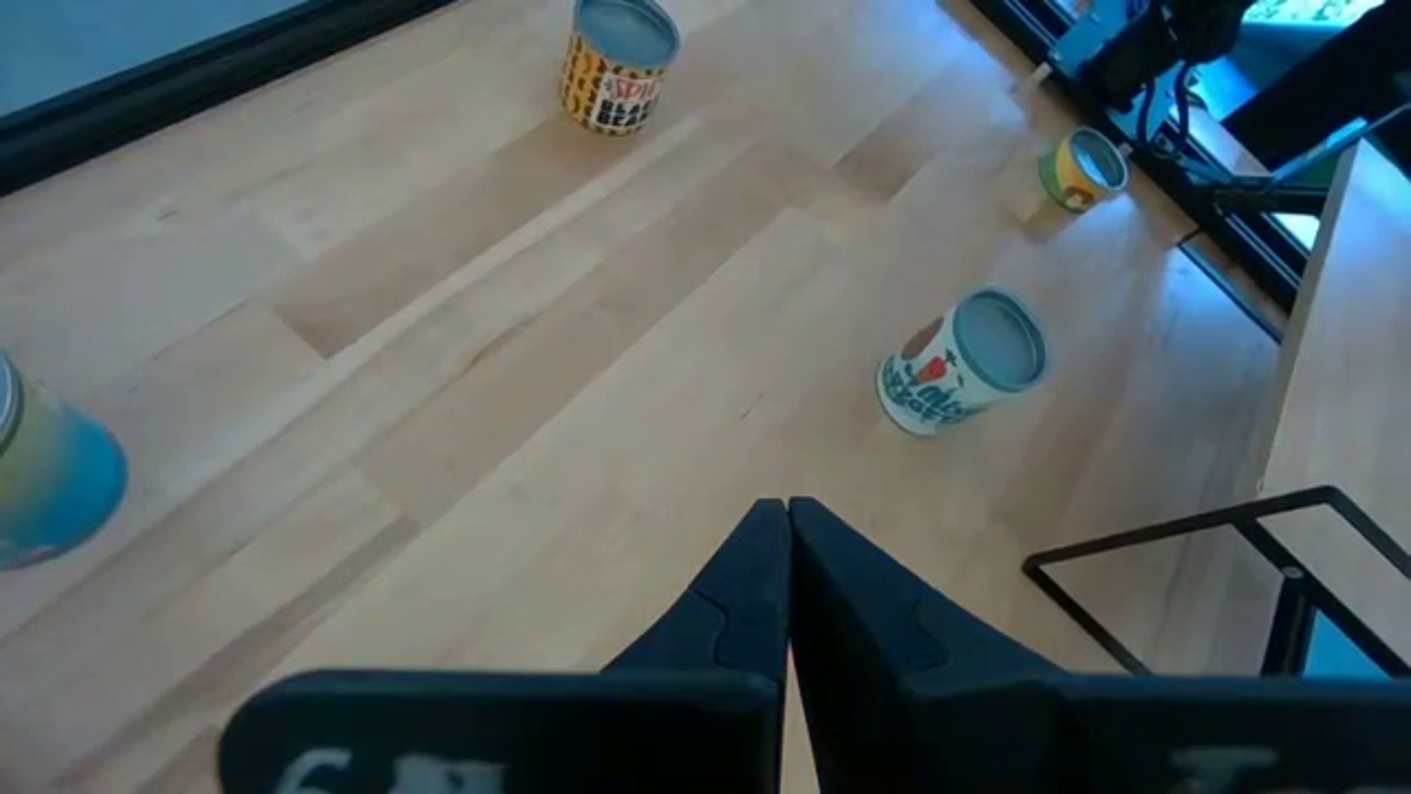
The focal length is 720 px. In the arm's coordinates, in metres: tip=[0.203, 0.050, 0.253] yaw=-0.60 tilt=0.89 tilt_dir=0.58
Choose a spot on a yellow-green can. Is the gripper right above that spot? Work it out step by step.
Yellow-green can: pixel (625, 43)
Spot straight below the gripper: (496, 677)
Error right in the picture ≈ 0.018 m
Error up in the picture ≈ 0.344 m
Picture right, in the arm's axes = (cos(yaw), sin(yaw)) = (cos(-0.60), sin(-0.60)) = (0.825, -0.565)
Picture up, in the arm's axes = (-sin(yaw), cos(yaw)) = (0.565, 0.825)
Move = error right * picture right + error up * picture up = 0.018 * (0.825, -0.565) + 0.344 * (0.565, 0.825) = (0.209, 0.274) m
Target = tip + move = (0.203, 0.050) + (0.209, 0.274) = (0.412, 0.324) m
Length of the move = sqrt(0.209^2 + 0.274^2) = 0.345 m
Lined up (within 0.02 m)? 0.345 >= 0.02, so no
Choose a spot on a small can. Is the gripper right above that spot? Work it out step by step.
Small can: pixel (973, 360)
Spot straight below the gripper: (496, 677)
Error right in the picture ≈ 0.224 m
Error up in the picture ≈ 0.165 m
Picture right, in the arm's axes = (cos(yaw), sin(yaw)) = (cos(-0.60), sin(-0.60)) = (0.825, -0.565)
Picture up, in the arm's axes = (-sin(yaw), cos(yaw)) = (0.565, 0.825)
Move = error right * picture right + error up * picture up = 0.224 * (0.825, -0.565) + 0.165 * (0.565, 0.825) = (0.278, 0.010) m
Target = tip + move = (0.203, 0.050) + (0.278, 0.010) = (0.481, 0.060) m
Length of the move = sqrt(0.278^2 + 0.010^2) = 0.278 m
Lined up (within 0.02 m)? 0.278 >= 0.02, so no
